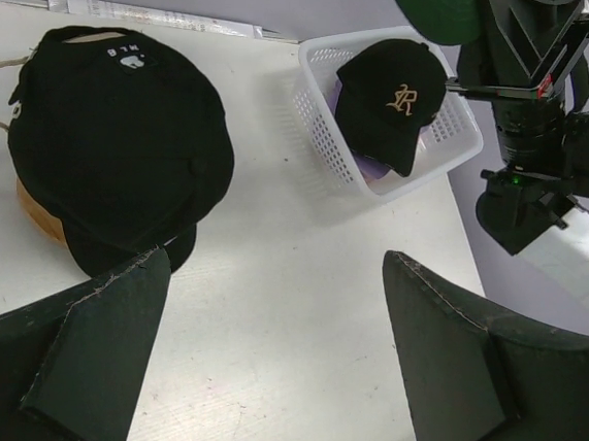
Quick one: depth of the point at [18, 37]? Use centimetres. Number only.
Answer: 48.3
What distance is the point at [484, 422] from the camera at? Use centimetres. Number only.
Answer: 7.5
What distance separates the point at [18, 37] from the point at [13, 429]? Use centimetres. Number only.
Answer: 56.9
